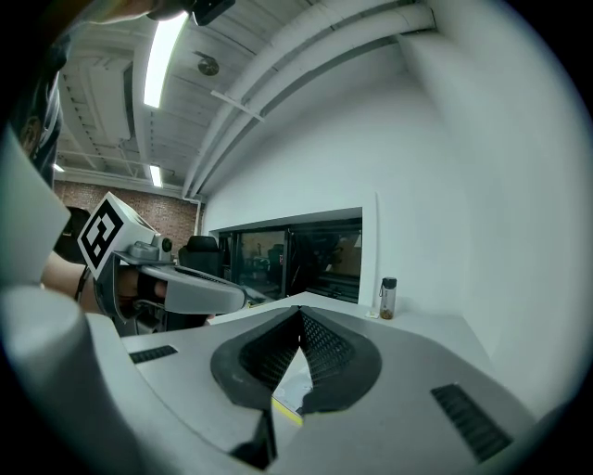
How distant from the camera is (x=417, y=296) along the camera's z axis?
1.907ft

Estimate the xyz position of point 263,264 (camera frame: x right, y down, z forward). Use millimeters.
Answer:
(-530, 398, 2020)

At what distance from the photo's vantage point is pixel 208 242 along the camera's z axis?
140.8 cm

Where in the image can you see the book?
[291, 384]

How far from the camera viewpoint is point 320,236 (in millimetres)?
1407

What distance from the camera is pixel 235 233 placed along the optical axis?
2.717 meters

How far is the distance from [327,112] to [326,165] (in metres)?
0.634

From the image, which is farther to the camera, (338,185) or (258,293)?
(258,293)

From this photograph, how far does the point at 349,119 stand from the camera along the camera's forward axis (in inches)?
36.48

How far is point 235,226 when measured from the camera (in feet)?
7.050

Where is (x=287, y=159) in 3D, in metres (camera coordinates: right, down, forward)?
(-0.125, -0.843, 1.377)

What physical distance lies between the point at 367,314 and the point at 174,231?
4.768 metres

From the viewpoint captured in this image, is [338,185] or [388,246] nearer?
[388,246]

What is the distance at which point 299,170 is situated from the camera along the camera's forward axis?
1241 mm

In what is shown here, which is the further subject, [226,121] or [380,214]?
[226,121]

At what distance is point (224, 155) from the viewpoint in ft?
6.790

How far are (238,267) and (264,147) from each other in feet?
7.096

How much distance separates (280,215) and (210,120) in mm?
1420
